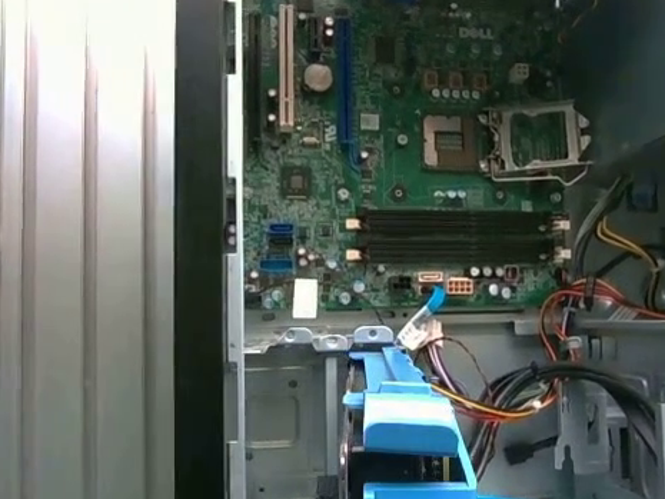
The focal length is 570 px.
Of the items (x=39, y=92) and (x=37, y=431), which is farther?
(x=39, y=92)

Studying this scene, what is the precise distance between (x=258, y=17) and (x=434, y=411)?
0.353 meters

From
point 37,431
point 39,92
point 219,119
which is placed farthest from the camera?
point 39,92

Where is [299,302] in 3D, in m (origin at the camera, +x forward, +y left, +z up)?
(0.326, 0.019, -0.031)

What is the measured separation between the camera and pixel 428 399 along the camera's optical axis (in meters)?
0.128

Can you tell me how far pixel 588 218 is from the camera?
1.338 ft

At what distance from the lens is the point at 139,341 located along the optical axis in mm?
391

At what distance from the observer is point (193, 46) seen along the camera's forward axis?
23.8cm

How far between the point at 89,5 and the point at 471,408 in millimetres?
378

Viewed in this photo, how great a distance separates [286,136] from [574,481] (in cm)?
32.2

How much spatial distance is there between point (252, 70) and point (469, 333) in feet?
0.786

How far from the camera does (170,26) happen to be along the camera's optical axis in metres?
0.419

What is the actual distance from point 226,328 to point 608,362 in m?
0.255

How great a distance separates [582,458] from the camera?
0.346 meters

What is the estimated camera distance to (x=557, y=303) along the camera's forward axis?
398 mm

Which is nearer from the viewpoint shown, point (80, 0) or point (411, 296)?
point (411, 296)

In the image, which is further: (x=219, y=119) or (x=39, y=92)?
(x=39, y=92)

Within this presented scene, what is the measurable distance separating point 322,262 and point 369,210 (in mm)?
48

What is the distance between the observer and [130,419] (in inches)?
15.14

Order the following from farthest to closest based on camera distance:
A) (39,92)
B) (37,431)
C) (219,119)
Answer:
1. (39,92)
2. (37,431)
3. (219,119)

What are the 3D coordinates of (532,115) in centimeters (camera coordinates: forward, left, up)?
(40.7, -14.5, 9.7)

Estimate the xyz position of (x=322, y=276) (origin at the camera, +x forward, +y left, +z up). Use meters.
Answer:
(0.388, 0.006, -0.019)

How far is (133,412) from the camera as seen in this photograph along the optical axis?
1.264ft
